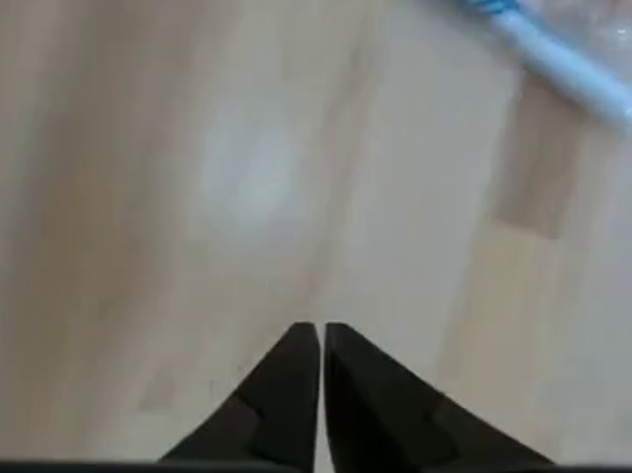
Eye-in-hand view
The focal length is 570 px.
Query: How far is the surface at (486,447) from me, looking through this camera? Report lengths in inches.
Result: 2.5 inches.
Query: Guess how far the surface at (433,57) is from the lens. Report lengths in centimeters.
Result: 16.6 centimeters.
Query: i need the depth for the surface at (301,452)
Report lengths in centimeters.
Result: 6.0 centimeters.
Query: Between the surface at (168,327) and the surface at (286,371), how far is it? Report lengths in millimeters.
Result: 76 millimeters.
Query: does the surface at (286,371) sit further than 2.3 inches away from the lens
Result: Yes.
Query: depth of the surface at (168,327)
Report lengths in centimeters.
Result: 14.9 centimeters.
